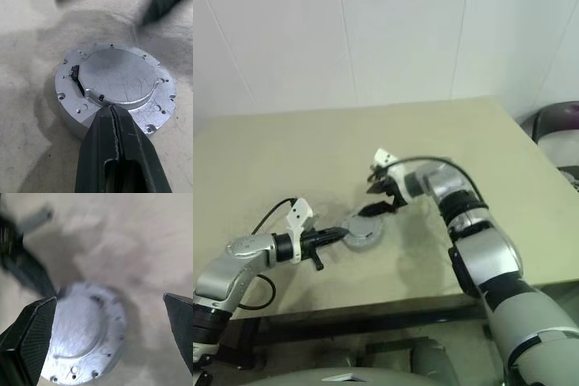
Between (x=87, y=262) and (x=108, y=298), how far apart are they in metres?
0.082

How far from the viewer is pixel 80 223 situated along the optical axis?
262 millimetres

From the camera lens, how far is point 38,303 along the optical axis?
0.263 feet

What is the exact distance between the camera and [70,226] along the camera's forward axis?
26.2 cm

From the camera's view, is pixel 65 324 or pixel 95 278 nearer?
pixel 65 324

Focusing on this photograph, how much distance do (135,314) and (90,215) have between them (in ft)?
0.614

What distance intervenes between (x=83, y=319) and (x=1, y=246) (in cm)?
9.6

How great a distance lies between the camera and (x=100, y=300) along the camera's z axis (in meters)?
0.156

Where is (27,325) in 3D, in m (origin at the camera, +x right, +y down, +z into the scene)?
(-0.029, 0.015, 0.064)

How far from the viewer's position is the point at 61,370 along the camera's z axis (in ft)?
0.447

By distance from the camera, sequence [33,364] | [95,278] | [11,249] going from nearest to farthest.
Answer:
[33,364], [11,249], [95,278]

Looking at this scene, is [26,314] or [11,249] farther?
[11,249]

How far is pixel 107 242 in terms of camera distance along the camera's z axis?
0.754 ft

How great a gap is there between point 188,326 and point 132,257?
146 millimetres

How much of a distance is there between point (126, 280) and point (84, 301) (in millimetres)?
66

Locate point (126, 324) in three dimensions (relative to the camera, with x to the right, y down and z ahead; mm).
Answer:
(31, 37, 166)

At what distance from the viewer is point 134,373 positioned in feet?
0.475

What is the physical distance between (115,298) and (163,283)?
6.5 centimetres

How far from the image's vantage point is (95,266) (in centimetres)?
21.3

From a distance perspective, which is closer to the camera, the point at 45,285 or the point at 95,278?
the point at 45,285

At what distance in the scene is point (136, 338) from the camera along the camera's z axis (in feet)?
0.520

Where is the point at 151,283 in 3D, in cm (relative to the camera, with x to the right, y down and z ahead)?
(6.4, -0.7, 18.4)

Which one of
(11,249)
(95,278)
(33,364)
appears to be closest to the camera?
(33,364)
